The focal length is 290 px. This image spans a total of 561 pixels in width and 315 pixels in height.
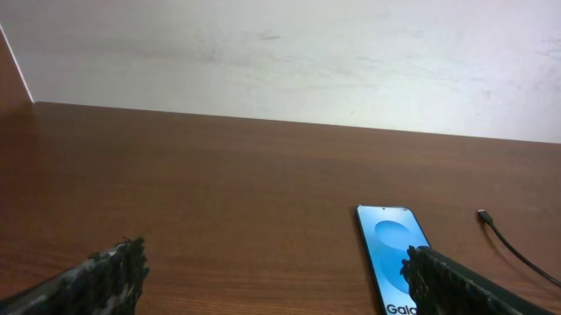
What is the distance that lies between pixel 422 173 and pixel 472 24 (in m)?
0.299

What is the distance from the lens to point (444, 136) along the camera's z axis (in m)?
0.610

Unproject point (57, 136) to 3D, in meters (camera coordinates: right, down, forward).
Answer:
(-0.398, -0.039, 0.501)

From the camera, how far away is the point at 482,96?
0.580m

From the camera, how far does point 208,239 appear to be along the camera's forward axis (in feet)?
1.043

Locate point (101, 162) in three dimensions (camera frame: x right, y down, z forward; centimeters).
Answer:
(-27.9, 0.7, 43.8)

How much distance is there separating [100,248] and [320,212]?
0.253 m

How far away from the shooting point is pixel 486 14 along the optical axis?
506 mm

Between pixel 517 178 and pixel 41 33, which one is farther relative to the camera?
pixel 41 33

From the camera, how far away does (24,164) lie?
421 millimetres

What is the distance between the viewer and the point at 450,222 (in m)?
0.367

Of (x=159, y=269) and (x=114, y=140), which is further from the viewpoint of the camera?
(x=114, y=140)

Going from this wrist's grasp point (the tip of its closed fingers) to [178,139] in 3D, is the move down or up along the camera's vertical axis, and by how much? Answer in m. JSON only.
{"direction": "up", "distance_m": 0.067}

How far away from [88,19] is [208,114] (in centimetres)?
28.6

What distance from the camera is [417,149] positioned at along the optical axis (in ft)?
1.791

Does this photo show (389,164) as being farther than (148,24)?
No

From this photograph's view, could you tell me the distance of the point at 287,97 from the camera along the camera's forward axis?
60.3 centimetres

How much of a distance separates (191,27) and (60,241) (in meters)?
0.422

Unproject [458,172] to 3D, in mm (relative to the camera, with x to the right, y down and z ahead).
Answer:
(300, 25, 480)

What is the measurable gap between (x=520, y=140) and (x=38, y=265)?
2.780 ft

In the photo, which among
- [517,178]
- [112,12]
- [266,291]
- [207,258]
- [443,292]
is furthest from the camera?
[112,12]

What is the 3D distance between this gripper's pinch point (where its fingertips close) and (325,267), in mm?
220

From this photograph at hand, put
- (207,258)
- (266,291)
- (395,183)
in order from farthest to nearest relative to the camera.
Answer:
(395,183), (207,258), (266,291)

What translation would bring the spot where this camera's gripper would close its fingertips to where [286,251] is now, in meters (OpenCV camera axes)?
(0.007, 0.068, 0.215)

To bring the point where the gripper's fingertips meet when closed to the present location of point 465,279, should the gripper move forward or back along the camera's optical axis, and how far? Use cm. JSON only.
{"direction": "back", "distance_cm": 2.4}

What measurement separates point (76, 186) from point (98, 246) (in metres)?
0.130

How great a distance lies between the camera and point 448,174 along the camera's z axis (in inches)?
18.59
